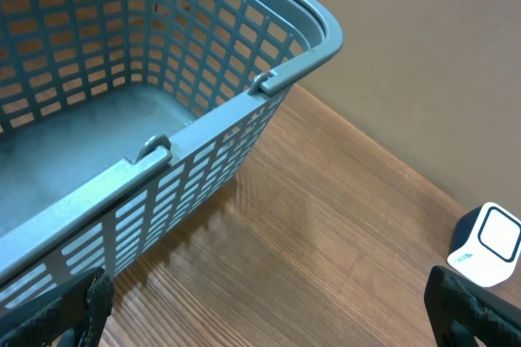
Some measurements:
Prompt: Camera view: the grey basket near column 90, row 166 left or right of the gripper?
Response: Pretty sure it's left.

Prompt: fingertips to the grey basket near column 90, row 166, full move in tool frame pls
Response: Move 9.3in left, 4.0in down and 11.9in forward.

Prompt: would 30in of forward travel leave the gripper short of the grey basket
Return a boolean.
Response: False

